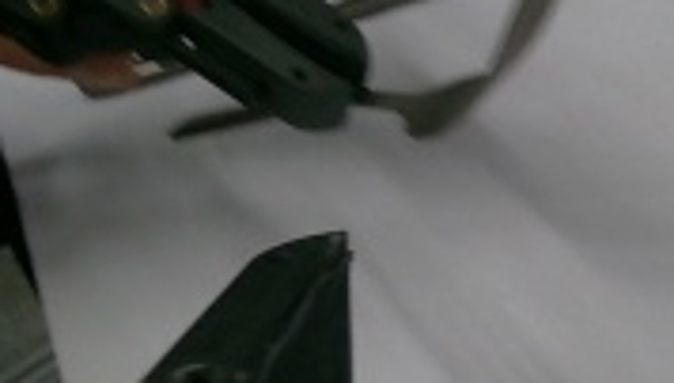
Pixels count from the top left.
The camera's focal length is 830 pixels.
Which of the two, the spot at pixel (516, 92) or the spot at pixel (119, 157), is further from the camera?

the spot at pixel (119, 157)

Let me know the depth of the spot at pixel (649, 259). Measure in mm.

199 mm

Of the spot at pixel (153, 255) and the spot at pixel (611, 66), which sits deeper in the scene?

the spot at pixel (153, 255)

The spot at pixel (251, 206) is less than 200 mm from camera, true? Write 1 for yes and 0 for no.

0

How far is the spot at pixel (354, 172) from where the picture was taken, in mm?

278 mm

